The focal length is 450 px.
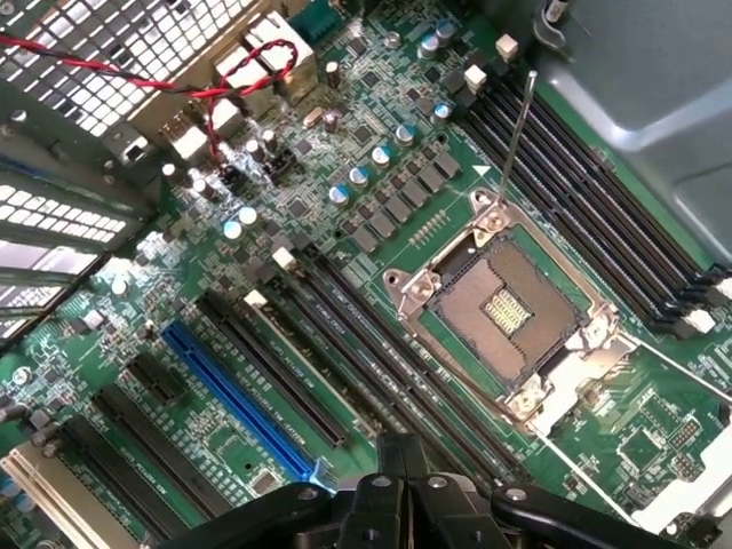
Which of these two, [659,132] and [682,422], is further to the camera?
[682,422]

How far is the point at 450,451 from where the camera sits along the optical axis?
0.21 metres

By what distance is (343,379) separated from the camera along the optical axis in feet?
0.67

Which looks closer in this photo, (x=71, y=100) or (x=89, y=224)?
(x=71, y=100)

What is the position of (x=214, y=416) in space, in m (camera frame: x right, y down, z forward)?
(-0.069, 0.062, 0.204)

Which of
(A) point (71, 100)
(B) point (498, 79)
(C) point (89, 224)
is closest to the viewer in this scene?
(A) point (71, 100)

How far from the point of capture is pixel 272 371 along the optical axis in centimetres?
19.9

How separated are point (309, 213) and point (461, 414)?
0.377 ft

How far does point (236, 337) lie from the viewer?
0.20 metres

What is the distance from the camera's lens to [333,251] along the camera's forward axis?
20.9 centimetres

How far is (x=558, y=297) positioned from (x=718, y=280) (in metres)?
0.07

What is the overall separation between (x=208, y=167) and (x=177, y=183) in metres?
0.02

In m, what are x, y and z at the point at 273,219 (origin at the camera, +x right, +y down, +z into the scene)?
(-0.042, -0.028, 0.208)

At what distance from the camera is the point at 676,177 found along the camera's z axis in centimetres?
19.9

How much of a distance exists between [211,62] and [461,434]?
19.3cm

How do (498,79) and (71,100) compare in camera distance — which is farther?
(498,79)

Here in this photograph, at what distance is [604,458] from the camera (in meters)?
0.21

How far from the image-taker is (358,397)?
0.20 metres

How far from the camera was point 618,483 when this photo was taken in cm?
21.0

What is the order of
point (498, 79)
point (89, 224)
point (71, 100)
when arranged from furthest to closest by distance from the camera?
point (498, 79) > point (89, 224) > point (71, 100)

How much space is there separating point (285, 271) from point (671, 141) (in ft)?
0.57

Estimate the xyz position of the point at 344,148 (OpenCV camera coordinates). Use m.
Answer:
(-0.009, -0.062, 0.210)

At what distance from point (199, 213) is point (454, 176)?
0.393ft
